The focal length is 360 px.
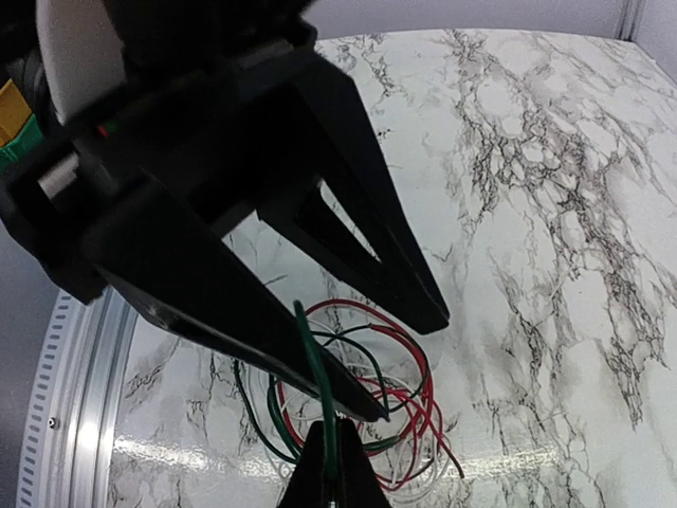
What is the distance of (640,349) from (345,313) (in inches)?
8.95

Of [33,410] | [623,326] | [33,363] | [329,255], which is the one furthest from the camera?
[33,363]

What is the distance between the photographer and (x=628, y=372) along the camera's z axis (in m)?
0.188

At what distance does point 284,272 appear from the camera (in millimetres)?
282

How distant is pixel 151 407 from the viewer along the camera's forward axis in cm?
23.7

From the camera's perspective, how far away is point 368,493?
6.0cm

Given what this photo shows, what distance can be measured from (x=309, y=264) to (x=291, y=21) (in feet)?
0.666

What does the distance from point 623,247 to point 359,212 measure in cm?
27.7

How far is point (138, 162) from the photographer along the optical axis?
0.217 feet

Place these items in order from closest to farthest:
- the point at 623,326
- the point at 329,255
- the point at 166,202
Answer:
1. the point at 166,202
2. the point at 329,255
3. the point at 623,326

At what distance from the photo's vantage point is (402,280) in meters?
0.104

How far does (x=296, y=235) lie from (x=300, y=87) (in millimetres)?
58

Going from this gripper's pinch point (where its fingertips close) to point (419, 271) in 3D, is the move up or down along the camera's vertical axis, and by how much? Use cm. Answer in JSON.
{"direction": "up", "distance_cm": 4.6}

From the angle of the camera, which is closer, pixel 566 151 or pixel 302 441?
pixel 302 441

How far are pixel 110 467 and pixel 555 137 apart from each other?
503 mm

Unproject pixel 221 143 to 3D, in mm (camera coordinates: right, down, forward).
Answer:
(-26, -26, 84)

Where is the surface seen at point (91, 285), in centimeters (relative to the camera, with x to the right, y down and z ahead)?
(-7.4, 1.1, 9.6)

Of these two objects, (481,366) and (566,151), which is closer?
(481,366)

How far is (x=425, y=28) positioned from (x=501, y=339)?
0.537m

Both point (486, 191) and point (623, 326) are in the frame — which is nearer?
point (623, 326)

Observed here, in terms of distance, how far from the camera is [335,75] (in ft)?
0.300

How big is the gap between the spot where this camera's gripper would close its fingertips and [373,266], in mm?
56

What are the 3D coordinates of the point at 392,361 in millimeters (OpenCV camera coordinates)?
(42, 72, 231)

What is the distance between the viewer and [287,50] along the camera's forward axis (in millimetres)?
96

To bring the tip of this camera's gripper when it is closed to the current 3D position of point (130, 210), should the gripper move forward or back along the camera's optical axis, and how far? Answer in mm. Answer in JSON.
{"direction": "back", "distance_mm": 32}

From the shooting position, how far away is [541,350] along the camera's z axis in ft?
0.699

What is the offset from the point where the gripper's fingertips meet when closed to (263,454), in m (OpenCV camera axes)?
(-0.044, 0.080, 0.116)
